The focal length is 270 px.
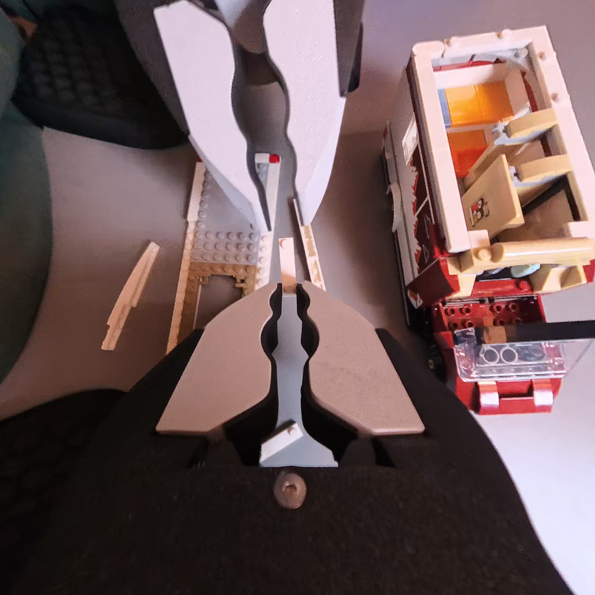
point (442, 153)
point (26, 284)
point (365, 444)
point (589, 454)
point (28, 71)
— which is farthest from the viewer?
point (28, 71)

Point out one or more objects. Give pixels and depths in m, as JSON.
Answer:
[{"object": "small white plate", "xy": [288, 259], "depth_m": 0.146}]

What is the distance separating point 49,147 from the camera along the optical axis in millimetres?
227

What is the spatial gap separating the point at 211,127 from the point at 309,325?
0.097m

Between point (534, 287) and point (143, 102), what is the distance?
283 millimetres

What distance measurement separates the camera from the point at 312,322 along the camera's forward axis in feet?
0.322

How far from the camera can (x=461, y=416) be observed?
67 mm

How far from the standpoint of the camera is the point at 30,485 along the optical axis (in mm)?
148

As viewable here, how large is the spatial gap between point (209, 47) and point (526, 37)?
15.2 cm

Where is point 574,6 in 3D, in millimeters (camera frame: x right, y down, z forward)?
(218, -229, 221)

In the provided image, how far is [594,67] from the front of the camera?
20.8cm

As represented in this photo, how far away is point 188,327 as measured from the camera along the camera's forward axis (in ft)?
0.588

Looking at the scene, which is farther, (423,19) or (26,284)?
(423,19)

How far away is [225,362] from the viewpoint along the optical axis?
0.265 ft

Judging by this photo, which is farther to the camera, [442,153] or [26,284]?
[26,284]

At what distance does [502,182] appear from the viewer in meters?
0.128

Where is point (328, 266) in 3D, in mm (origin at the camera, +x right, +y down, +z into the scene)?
(22, -21, 187)
